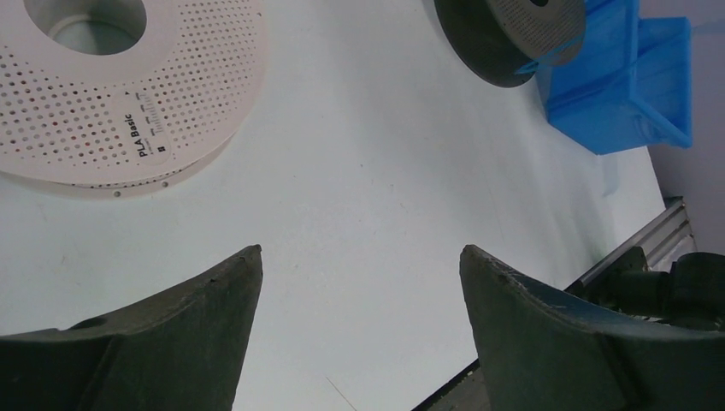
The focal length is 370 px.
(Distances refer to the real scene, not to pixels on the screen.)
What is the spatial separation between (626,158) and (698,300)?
0.278 metres

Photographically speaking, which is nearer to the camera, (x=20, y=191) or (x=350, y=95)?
(x=20, y=191)

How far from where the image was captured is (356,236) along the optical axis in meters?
0.342

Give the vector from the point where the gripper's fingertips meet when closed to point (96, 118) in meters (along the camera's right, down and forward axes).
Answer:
(-0.143, -0.066, 0.047)

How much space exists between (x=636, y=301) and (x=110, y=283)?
0.596 meters

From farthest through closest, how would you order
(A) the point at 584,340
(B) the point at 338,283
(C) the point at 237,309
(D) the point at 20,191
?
1. (B) the point at 338,283
2. (D) the point at 20,191
3. (C) the point at 237,309
4. (A) the point at 584,340

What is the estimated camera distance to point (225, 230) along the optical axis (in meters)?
0.285

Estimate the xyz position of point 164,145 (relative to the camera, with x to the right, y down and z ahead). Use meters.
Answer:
(-0.116, -0.035, 0.212)

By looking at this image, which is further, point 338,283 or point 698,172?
point 698,172

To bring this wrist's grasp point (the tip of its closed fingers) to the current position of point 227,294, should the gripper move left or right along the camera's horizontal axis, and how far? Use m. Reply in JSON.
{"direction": "left", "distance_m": 0.039}

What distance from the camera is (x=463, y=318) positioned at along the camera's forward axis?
39.6 centimetres

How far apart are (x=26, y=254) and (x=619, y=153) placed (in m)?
0.747

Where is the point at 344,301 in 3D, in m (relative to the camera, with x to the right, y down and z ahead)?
(-0.019, 0.085, 0.328)

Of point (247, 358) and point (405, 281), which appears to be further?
point (405, 281)

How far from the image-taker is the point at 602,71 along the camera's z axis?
1.495ft

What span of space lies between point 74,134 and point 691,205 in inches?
36.23

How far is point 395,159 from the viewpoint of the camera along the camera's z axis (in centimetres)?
37.5

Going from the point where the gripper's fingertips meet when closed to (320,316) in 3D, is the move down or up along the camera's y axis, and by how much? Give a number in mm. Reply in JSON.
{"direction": "down", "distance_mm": 76}

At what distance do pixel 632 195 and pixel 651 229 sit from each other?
0.242 feet

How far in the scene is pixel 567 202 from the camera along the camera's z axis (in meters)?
0.515

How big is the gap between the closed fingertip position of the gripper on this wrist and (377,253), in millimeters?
204

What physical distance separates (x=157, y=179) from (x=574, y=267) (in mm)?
513

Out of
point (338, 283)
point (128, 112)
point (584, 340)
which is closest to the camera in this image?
point (584, 340)

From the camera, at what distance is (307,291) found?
1.024ft

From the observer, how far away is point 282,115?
1.053 feet

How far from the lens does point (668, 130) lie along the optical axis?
45.7cm

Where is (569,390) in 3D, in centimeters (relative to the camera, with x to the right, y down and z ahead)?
(3.9, 3.5, 7.0)
